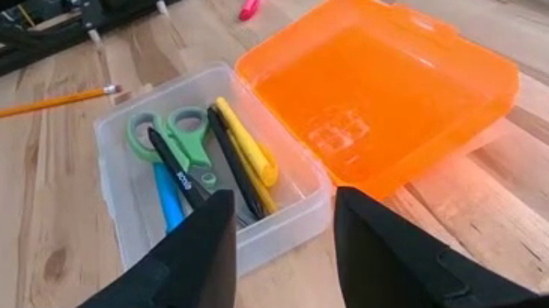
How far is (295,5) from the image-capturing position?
586 mm

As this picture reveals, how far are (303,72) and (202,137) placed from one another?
11.6cm

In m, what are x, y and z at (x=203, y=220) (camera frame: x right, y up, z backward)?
(-0.013, -0.012, -0.086)

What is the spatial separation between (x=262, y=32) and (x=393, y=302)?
0.506 meters

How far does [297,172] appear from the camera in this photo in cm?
33.9

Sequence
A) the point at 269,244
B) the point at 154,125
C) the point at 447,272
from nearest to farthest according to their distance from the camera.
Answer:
the point at 447,272 < the point at 269,244 < the point at 154,125

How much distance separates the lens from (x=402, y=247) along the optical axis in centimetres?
7.6

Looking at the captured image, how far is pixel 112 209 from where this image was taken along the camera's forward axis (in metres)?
0.323

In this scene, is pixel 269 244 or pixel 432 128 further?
pixel 432 128

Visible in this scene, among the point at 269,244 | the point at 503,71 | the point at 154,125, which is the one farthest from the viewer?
the point at 154,125

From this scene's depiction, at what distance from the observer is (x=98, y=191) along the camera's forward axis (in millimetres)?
402

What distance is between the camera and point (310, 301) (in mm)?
276

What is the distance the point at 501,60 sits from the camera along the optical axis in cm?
30.6

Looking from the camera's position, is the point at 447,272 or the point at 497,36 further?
the point at 497,36

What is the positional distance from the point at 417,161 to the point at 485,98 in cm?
6.8

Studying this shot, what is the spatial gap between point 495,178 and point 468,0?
24.6 centimetres

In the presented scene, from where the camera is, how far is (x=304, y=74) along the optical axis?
0.446 m

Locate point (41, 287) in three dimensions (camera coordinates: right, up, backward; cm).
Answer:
(-16.4, -9.4, -33.4)

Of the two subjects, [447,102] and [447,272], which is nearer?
[447,272]

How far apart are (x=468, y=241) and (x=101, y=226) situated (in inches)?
10.02

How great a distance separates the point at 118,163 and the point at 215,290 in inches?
13.50

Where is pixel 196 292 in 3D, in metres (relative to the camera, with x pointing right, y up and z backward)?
(-0.010, -0.017, -0.062)

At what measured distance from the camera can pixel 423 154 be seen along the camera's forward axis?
0.983ft
